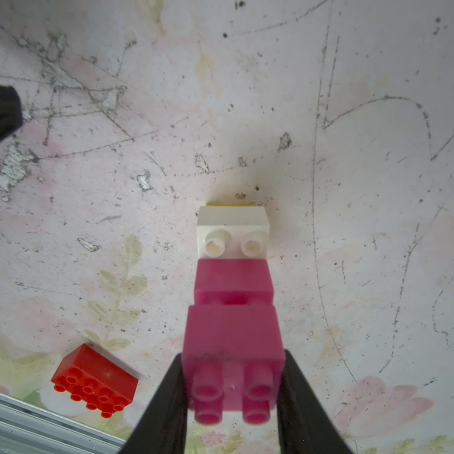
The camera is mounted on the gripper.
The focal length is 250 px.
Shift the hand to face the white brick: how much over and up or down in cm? Right by 0.2 cm, up by 3.5 cm.
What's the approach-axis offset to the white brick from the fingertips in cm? 3.4 cm.
